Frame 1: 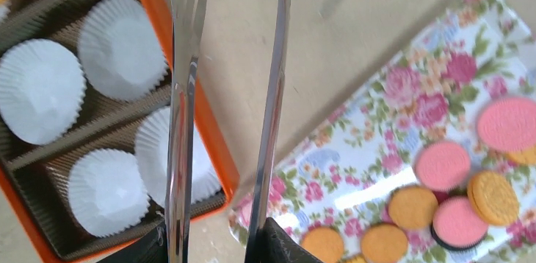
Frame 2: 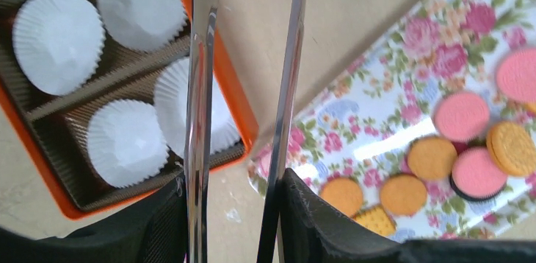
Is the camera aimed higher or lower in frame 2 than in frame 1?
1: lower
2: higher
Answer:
1
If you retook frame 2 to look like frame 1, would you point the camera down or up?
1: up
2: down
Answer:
1
